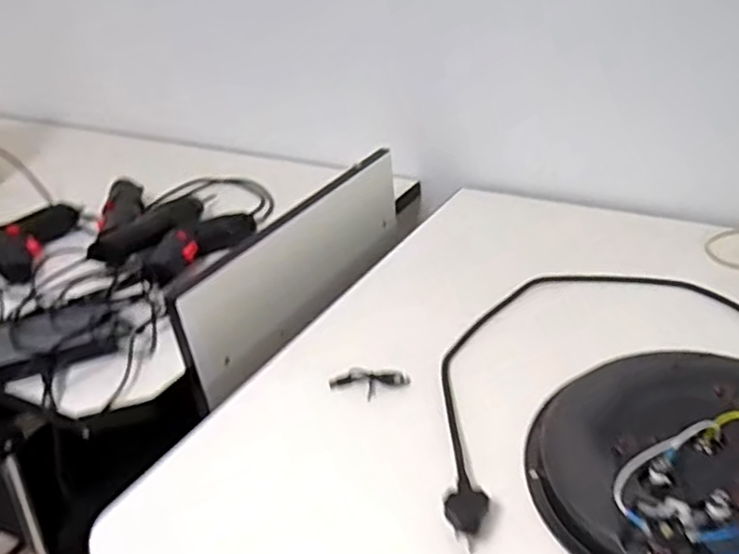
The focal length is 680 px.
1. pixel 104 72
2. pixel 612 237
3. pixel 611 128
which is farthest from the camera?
pixel 104 72

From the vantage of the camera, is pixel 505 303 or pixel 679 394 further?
pixel 505 303

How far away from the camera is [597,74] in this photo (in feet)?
3.17

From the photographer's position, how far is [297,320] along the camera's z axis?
79.0 centimetres

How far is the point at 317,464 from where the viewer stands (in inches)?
22.35

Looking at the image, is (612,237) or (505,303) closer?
(505,303)

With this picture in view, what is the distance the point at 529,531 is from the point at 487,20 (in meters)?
0.79

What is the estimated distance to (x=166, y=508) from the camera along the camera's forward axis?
53.7cm

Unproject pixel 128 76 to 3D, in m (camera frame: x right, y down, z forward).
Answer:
(-0.418, -0.349, 1.276)

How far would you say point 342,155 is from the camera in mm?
1239

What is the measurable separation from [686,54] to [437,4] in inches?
14.75

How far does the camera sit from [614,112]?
974 mm

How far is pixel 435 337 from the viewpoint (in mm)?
678

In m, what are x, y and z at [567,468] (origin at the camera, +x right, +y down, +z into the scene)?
(0.146, 0.141, 0.479)

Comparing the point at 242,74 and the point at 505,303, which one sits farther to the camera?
the point at 242,74

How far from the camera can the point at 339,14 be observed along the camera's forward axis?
3.678ft

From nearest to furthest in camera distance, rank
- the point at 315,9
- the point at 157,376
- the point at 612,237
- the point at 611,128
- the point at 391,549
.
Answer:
the point at 391,549 → the point at 157,376 → the point at 612,237 → the point at 611,128 → the point at 315,9

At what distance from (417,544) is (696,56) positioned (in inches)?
28.30

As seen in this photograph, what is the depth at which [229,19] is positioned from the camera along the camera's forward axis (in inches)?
46.90

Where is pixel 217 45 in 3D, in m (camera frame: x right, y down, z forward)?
(-0.252, -0.393, 1.222)

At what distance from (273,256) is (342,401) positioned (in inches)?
7.85

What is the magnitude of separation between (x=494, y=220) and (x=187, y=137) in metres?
0.67

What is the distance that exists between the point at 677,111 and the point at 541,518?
2.157 ft
